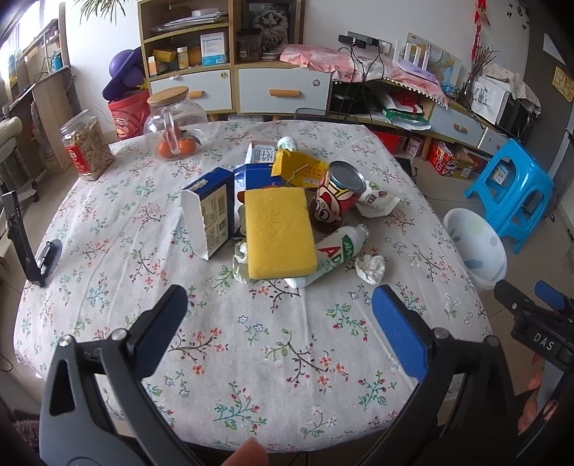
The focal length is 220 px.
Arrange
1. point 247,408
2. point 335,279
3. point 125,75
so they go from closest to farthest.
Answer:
point 247,408, point 335,279, point 125,75

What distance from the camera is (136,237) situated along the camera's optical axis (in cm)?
26.2

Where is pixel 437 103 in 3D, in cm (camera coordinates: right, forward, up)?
(76.6, 73.8, 59.0)

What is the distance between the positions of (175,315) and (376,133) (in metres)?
1.138

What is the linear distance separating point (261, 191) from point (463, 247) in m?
0.505

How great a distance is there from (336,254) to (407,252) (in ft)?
0.400

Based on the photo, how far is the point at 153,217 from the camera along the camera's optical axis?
11.28 inches

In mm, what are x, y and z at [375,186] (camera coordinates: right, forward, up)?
(150, 317, 60)

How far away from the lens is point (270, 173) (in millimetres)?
280

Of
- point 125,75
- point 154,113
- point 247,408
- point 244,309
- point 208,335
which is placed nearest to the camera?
point 247,408

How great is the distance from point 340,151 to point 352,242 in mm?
252

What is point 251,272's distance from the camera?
0.178m

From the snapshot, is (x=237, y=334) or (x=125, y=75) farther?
(x=125, y=75)

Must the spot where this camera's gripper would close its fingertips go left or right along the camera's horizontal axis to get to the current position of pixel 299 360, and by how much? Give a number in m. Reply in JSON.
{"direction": "right", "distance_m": 0.020}

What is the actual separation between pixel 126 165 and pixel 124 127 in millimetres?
712

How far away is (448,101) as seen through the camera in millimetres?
714

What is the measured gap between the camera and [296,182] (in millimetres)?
292

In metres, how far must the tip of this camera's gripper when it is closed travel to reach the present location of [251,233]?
0.069

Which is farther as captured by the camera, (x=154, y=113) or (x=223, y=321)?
(x=154, y=113)

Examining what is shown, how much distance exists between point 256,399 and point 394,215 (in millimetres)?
308

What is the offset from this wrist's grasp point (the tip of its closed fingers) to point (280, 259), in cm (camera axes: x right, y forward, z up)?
(0.1, 5.0, 0.7)

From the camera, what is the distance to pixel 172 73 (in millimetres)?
668

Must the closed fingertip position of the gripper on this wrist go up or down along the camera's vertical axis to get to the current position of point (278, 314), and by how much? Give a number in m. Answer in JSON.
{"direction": "down", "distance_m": 0.056}

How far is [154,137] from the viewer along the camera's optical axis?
0.339m

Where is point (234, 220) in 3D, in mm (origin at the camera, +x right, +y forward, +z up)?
(-56, 274, 6)

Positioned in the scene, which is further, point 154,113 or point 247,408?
point 154,113

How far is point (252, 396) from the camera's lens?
155 mm
